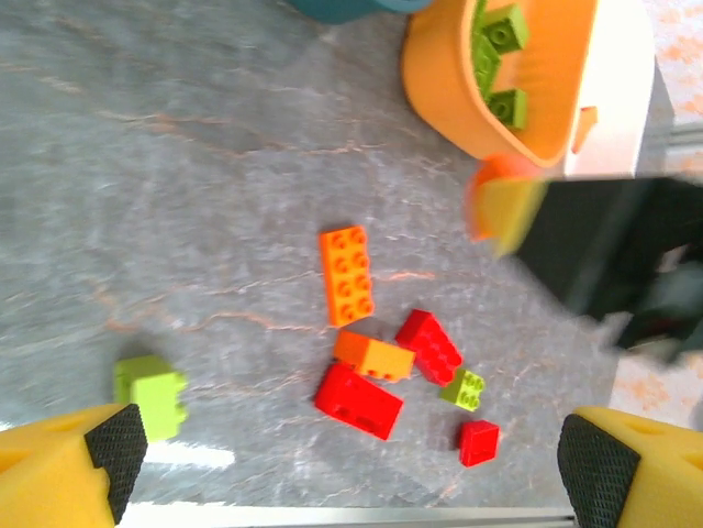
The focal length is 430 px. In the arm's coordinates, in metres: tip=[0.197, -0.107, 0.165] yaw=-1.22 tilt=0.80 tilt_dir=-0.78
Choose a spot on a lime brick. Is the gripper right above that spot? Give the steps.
Lime brick: at (147, 382)
Where the gripper would land: (134, 305)
Error right in the picture ≈ -0.006 m (measured in the arm's xy plane; from this camera angle, the point appears right of the landing spot)
Error up in the picture ≈ -0.029 m
Picture right, in the arm's axes = (cos(yaw), sin(yaw)) = (cos(-1.22), sin(-1.22)) = (0.344, -0.939)
Picture up, in the arm's axes = (-sin(yaw), cos(yaw)) = (0.939, 0.344)
Move = error right × picture right + error up × picture up = -0.006 × (0.344, -0.939) + (-0.029) × (0.939, 0.344) = (-0.029, -0.004) m
New position = tip + move = (0.197, -0.107) + (-0.029, -0.004) = (0.168, -0.111) m
Distance to move = √((-0.029)² + (-0.004)²) = 0.029 m
Lined up (within 0.02 m)? 0.029 ≥ 0.02, so no
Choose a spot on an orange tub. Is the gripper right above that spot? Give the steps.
Orange tub: at (547, 68)
Where the gripper would land: (134, 305)
Error right in the picture ≈ 0.344 m
Error up in the picture ≈ 0.163 m
Picture right, in the arm's axes = (cos(yaw), sin(yaw)) = (cos(-1.22), sin(-1.22)) = (0.344, -0.939)
Picture up, in the arm's axes = (-sin(yaw), cos(yaw)) = (0.939, 0.344)
Move = error right × picture right + error up × picture up = 0.344 × (0.344, -0.939) + 0.163 × (0.939, 0.344) = (0.271, -0.267) m
New position = tip + move = (0.197, -0.107) + (0.271, -0.267) = (0.468, -0.374) m
Distance to move = √(0.271² + (-0.267)²) = 0.380 m
Lined up (within 0.02 m)? 0.380 ≥ 0.02, so no
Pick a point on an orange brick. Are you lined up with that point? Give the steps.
Orange brick: at (345, 255)
Where the gripper would land: (134, 305)
Error right in the picture ≈ 0.127 m
Error up in the picture ≈ 0.013 m
Picture right, in the arm's axes = (cos(yaw), sin(yaw)) = (cos(-1.22), sin(-1.22)) = (0.344, -0.939)
Picture up, in the arm's axes = (-sin(yaw), cos(yaw)) = (0.939, 0.344)
Move = error right × picture right + error up × picture up = 0.127 × (0.344, -0.939) + 0.013 × (0.939, 0.344) = (0.056, -0.115) m
New position = tip + move = (0.197, -0.107) + (0.056, -0.115) = (0.253, -0.222) m
Distance to move = √(0.056² + (-0.115)²) = 0.128 m
Lined up (within 0.02 m)? 0.128 ≥ 0.02, so no
